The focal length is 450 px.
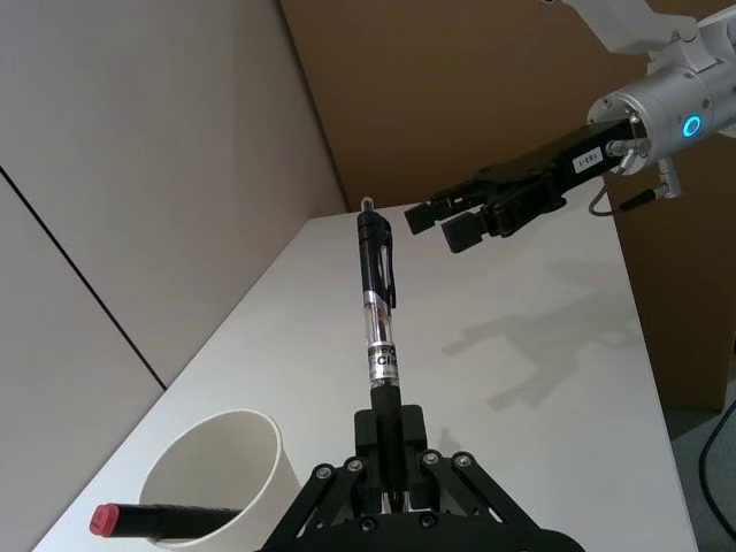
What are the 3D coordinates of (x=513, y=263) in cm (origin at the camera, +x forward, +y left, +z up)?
(58.0, -18.3, 0.7)

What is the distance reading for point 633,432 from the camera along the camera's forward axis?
0.339m

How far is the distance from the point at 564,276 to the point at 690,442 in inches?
28.39

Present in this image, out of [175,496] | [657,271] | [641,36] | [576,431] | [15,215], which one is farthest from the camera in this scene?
[657,271]

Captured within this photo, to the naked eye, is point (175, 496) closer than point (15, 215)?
Yes

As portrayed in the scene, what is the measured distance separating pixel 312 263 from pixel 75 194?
325 millimetres

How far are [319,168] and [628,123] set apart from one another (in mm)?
658

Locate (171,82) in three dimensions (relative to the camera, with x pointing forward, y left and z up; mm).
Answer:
(562, 247, 233)

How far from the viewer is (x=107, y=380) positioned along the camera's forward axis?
45.2 cm

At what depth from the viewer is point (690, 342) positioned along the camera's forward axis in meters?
0.892

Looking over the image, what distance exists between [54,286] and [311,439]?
27.5cm

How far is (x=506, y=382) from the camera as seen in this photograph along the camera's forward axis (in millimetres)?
406

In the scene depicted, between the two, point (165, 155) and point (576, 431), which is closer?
point (576, 431)

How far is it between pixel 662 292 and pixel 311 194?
69.0 cm

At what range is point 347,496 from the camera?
0.144 m

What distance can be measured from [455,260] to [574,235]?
0.167 metres

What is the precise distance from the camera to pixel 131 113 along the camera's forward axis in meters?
0.505

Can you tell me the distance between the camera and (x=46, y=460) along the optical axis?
0.394m

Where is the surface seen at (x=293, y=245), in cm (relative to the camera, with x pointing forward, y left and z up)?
(76.0, 12.7, 3.9)

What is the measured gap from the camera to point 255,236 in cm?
69.1

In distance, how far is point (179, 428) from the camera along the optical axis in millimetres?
452

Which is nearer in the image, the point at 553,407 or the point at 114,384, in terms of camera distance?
the point at 553,407

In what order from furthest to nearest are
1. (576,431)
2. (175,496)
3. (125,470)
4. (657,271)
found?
(657,271)
(125,470)
(576,431)
(175,496)
